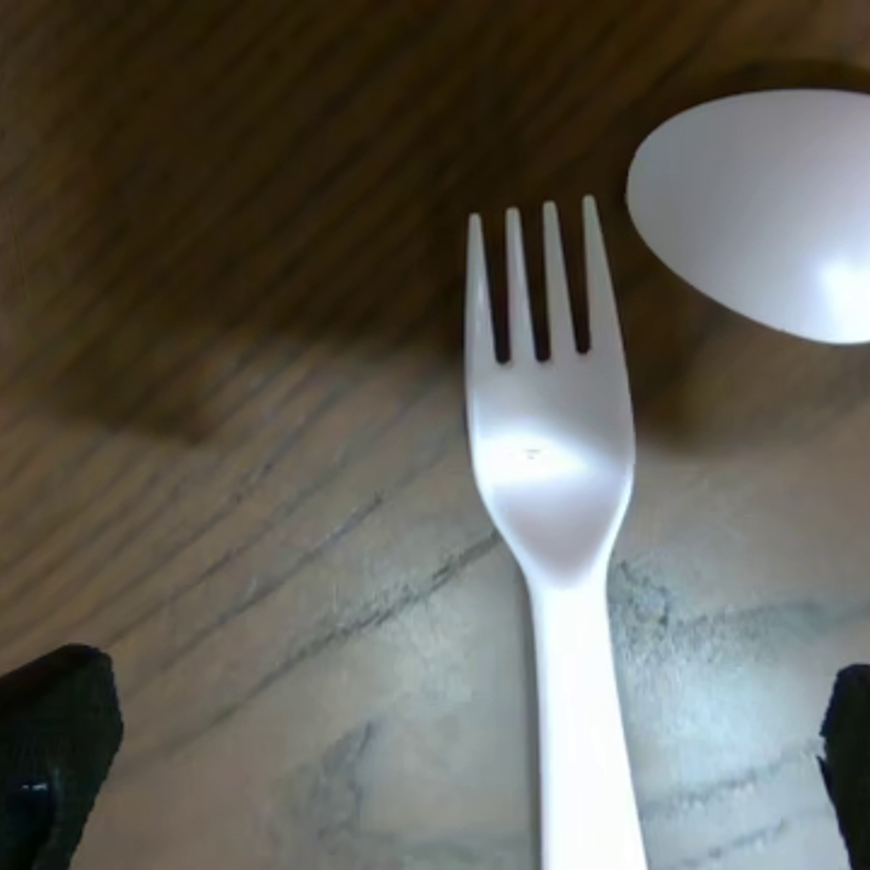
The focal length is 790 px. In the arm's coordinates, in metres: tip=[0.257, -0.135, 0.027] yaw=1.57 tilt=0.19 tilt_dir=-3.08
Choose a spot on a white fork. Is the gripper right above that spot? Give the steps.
White fork: at (549, 472)
Going straight down, the gripper lands at: (467, 581)
Gap right in the picture ~ 0.013 m
Gap up in the picture ~ 0.020 m
Picture right, in the arm's axes = (cos(yaw), sin(yaw)) = (cos(1.57), sin(1.57)) = (0.001, 1.000)
Picture up, in the arm's axes = (-sin(yaw), cos(yaw)) = (-1.000, 0.001)
Move = gap right * picture right + gap up * picture up = 0.013 * (0.001, 1.000) + 0.020 * (-1.000, 0.001) = (-0.020, 0.013) m
Target = tip + move = (0.257, -0.135) + (-0.020, 0.013) = (0.237, -0.122) m
Length of the move = sqrt((-0.020)**2 + 0.013**2) = 0.024 m
Lined up (within 0.02 m)? 0.024 >= 0.02, so no
